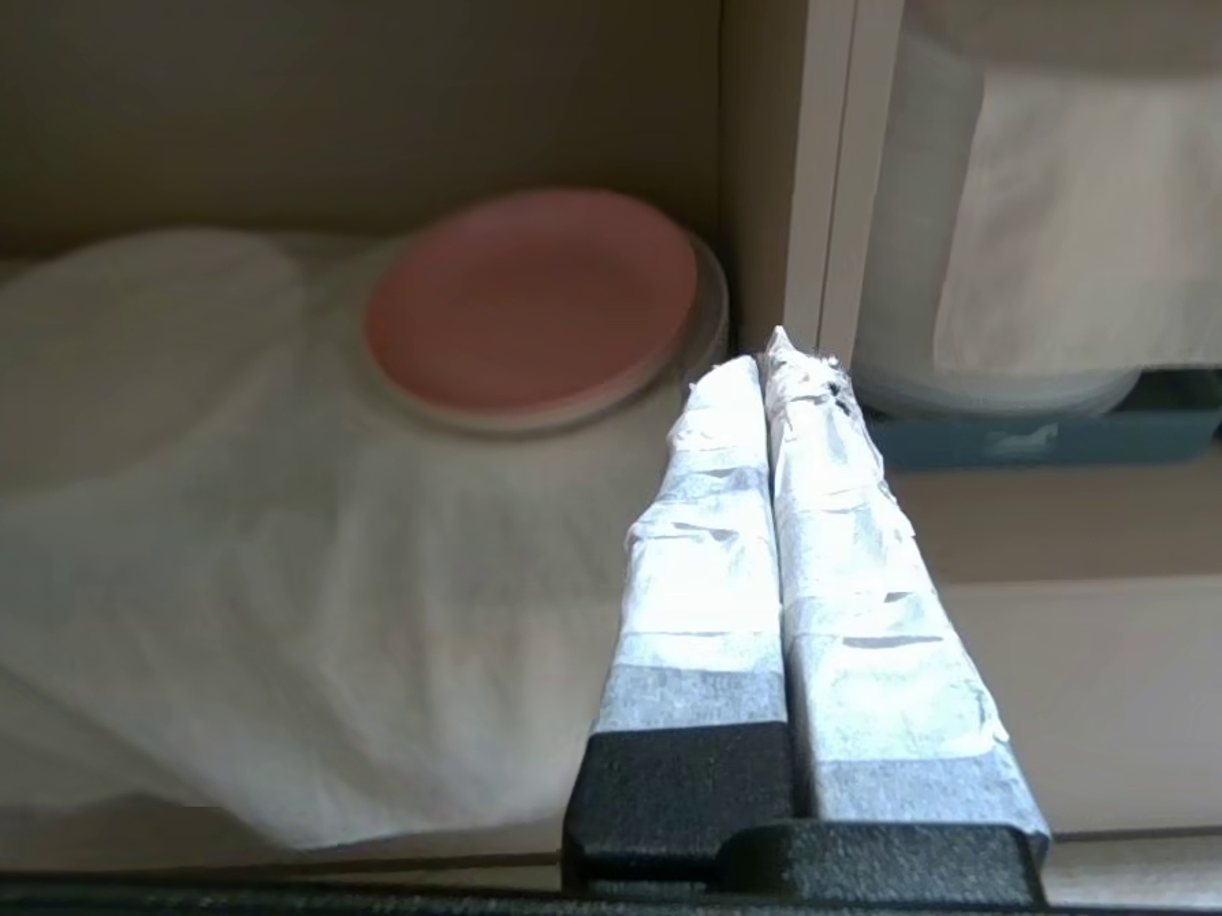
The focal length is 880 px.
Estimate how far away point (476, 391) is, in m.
0.468
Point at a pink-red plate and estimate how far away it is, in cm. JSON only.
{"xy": [532, 302], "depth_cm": 52.5}
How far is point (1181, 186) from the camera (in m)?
0.409
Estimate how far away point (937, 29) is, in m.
0.396
